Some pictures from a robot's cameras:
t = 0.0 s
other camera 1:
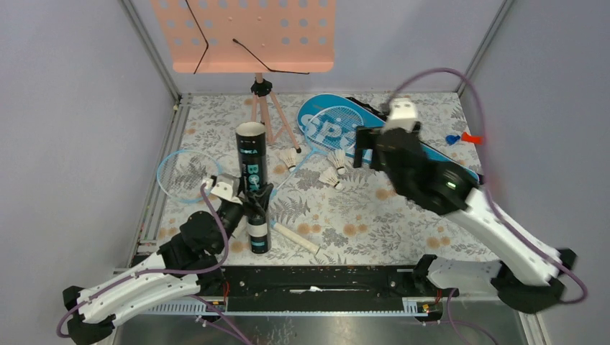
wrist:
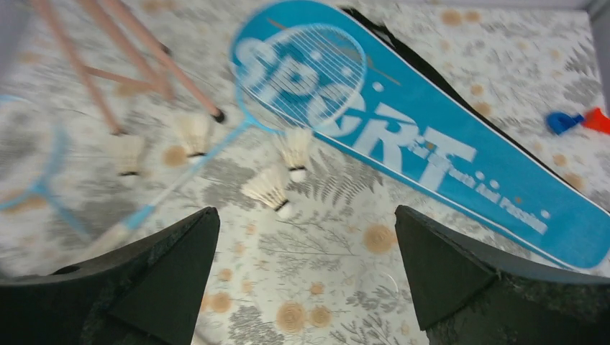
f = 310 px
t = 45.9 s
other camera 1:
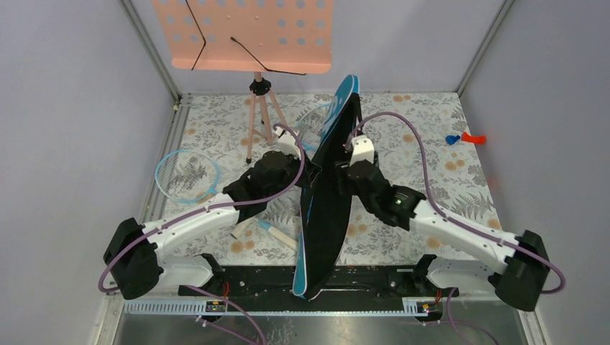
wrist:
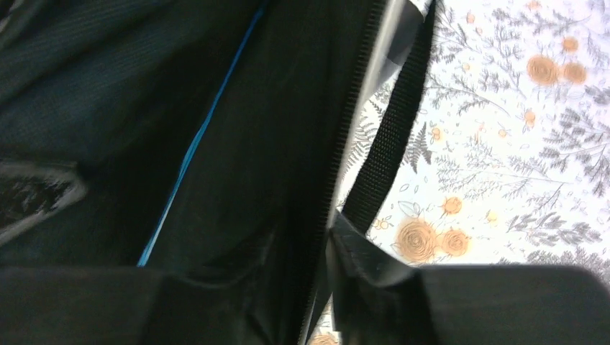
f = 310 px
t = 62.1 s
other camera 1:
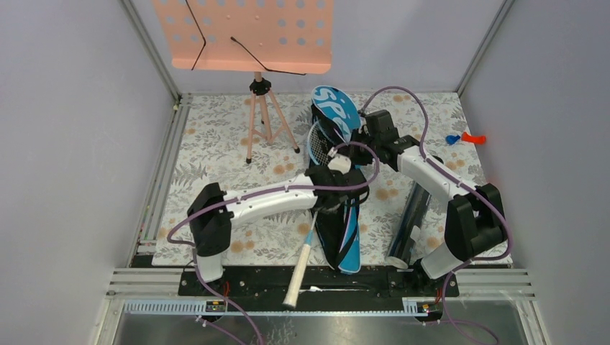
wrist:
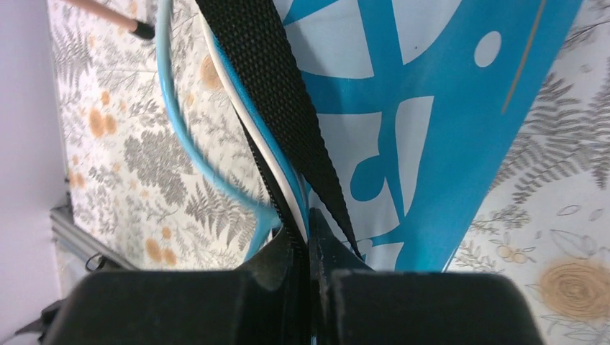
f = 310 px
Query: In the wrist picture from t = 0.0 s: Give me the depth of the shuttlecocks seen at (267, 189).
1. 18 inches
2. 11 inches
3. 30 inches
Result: 1
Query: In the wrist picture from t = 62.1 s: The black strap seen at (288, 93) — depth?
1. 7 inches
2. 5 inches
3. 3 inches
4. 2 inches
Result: 2
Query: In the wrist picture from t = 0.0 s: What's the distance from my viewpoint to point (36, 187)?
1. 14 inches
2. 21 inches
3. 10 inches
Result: 2
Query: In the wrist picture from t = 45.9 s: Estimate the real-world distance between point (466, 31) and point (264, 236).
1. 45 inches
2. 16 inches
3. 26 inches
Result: 2
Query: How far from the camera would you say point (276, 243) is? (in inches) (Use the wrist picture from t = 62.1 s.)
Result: 4 inches.
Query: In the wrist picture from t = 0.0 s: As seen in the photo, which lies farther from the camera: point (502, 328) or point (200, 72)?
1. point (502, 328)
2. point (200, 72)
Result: 2
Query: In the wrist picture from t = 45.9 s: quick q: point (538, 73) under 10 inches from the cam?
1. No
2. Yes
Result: 1
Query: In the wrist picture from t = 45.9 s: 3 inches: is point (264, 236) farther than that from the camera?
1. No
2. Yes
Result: 2
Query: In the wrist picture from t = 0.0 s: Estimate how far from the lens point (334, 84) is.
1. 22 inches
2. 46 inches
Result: 1
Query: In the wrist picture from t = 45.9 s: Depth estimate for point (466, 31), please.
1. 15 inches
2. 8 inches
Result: 1
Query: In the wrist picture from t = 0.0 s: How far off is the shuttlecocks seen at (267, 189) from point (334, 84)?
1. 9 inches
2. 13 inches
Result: 1
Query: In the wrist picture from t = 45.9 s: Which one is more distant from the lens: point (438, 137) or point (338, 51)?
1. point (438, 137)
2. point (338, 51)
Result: 1
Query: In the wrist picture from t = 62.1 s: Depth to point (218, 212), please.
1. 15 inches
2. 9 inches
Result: 1
